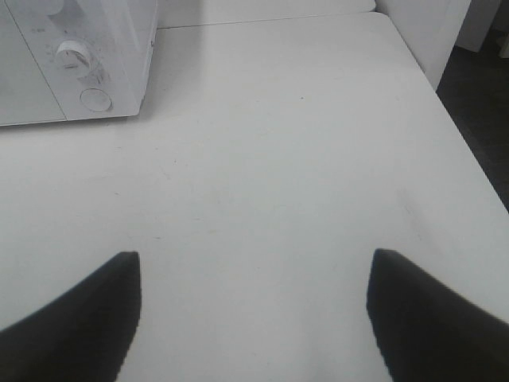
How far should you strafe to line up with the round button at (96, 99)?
Left by 18.7 cm.
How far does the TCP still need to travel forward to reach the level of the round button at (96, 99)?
39.7 cm.
